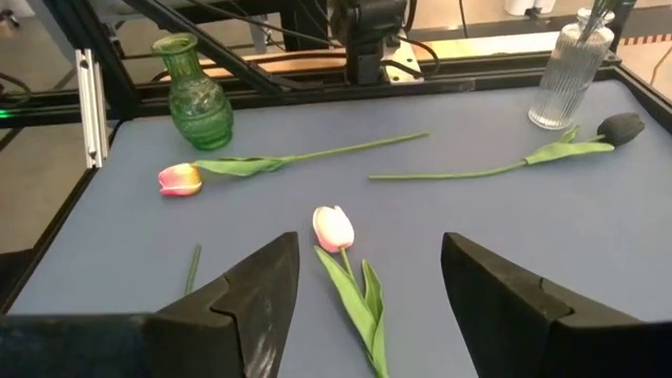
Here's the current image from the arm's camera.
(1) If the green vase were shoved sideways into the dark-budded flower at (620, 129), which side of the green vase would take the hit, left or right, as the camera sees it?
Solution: Right
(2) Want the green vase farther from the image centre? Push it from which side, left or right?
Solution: Right
